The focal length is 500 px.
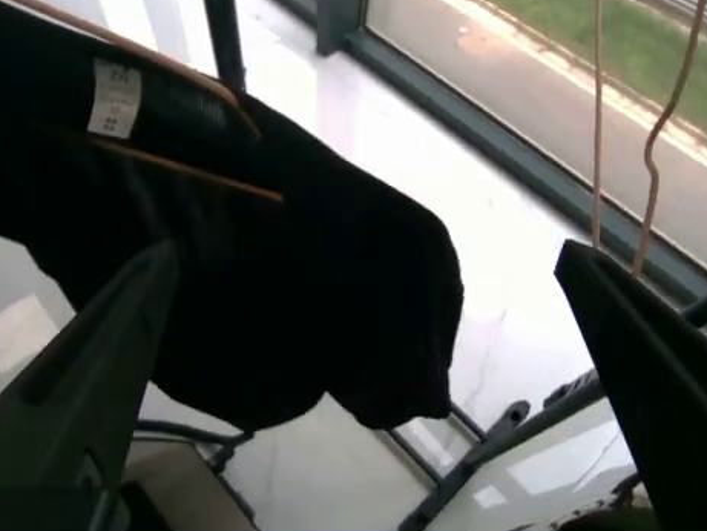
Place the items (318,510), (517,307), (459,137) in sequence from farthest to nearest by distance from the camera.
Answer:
1. (459,137)
2. (517,307)
3. (318,510)

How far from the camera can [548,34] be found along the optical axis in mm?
1277

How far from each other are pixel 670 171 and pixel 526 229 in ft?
1.172

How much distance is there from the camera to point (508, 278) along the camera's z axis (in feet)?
4.323

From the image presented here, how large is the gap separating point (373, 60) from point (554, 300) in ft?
3.096

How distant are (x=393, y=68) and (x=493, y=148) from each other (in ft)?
1.387

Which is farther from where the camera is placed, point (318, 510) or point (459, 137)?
point (459, 137)

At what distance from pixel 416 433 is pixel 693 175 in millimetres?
895

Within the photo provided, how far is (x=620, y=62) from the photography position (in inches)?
46.79

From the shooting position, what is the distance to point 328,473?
1.072 m

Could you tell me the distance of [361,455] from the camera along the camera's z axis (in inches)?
43.14

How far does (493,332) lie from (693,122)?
0.650 m

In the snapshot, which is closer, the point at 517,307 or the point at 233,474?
the point at 233,474

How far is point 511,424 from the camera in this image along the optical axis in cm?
110.3

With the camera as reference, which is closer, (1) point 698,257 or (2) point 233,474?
(2) point 233,474

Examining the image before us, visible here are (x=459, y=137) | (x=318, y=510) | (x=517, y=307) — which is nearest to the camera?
(x=318, y=510)

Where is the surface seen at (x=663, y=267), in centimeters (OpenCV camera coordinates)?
(79.2, 0.6, 131.2)

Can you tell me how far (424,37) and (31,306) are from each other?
1.358 meters

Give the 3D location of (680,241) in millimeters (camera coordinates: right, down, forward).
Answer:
(848, -62, 1334)

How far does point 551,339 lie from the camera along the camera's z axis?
4.081ft

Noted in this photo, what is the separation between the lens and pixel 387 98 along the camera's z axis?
5.239 ft

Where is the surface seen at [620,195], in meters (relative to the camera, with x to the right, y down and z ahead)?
(0.722, -0.190, 1.385)

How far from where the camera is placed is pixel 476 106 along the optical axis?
5.053 feet
